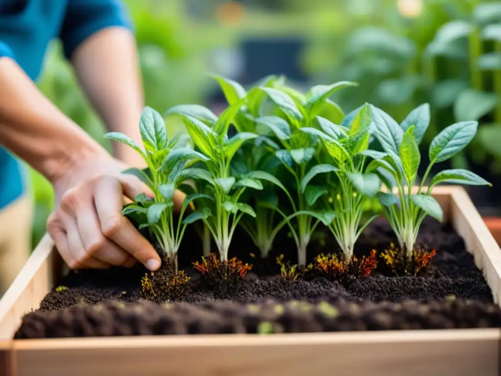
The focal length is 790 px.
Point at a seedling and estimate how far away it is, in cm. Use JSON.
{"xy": [300, 152], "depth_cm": 75.1}
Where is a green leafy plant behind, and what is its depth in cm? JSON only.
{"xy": [163, 182], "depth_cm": 76.6}
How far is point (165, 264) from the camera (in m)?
0.790
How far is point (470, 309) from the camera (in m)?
0.668
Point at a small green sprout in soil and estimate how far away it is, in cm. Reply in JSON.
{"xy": [407, 170], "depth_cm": 75.5}
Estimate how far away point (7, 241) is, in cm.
109.6
